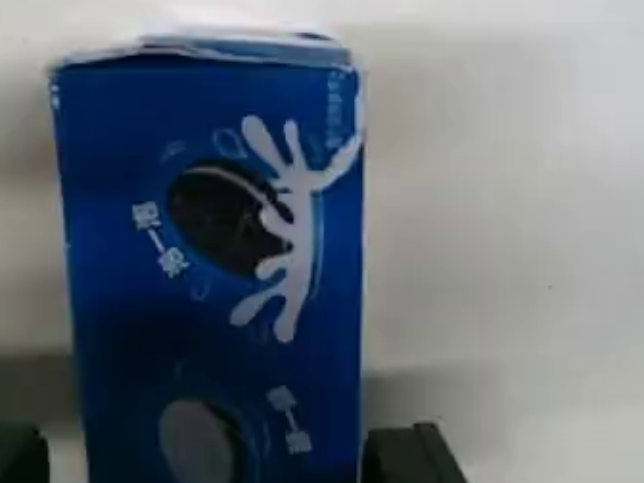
<question>When you look at this photo, can you tell me which of the two, the surface at (259, 215) or the surface at (589, 411), is positioned farther away from the camera that took it?</question>
<answer>the surface at (589, 411)</answer>
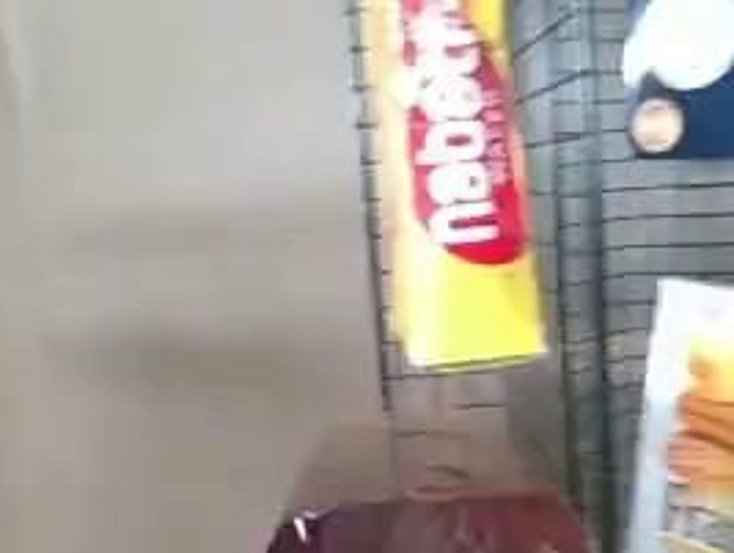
<question>When you look at this photo, can you tell me which of the two, the surface at (441, 229) or the surface at (160, 188), is positioned farther away from the camera that took it?</question>
<answer>the surface at (160, 188)</answer>
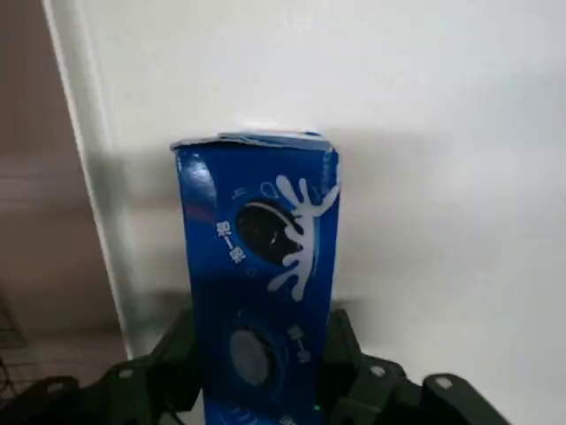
<question>When you look at this photo, can you tell me which of the two, the surface at (63, 249) or the surface at (115, 54), is positioned farther away from the camera that took it?</question>
<answer>the surface at (63, 249)</answer>
